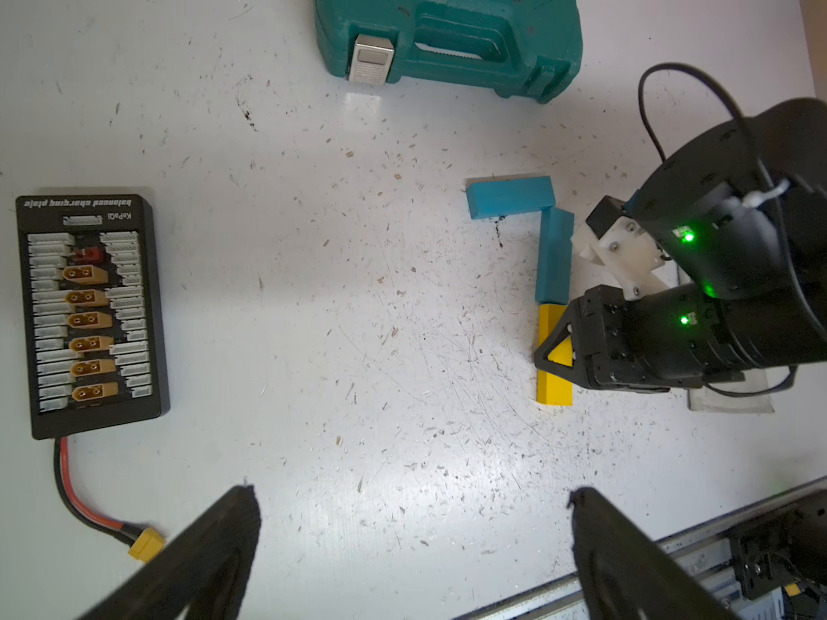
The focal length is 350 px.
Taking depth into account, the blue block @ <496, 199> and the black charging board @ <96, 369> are 0.327 metres apart.
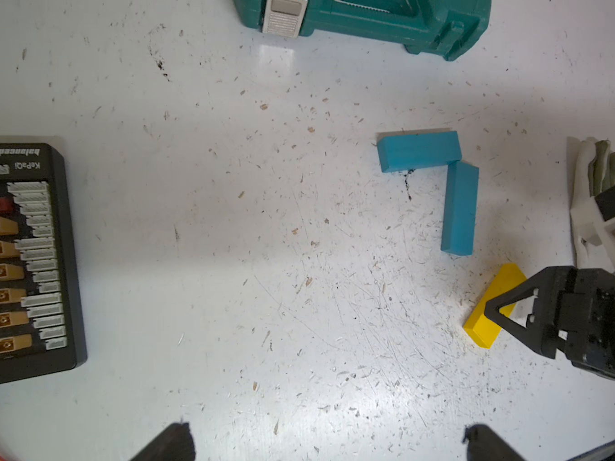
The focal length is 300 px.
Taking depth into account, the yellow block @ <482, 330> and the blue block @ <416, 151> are 0.187 metres apart.
